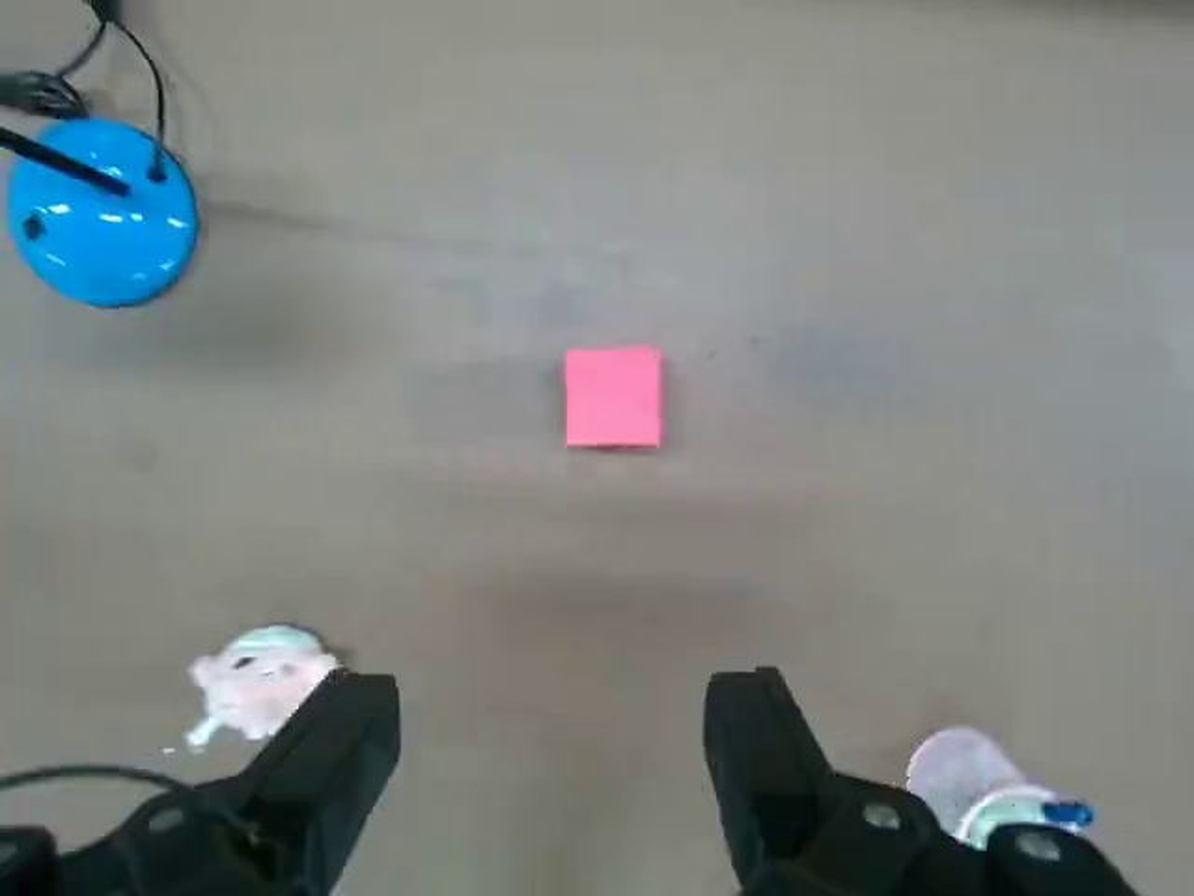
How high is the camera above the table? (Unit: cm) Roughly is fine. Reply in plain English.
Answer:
The camera is at 58 centimeters.
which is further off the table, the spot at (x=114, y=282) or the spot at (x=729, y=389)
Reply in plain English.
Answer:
The spot at (x=114, y=282) is higher.
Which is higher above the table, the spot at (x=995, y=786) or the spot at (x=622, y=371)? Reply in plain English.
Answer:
It's the spot at (x=622, y=371).
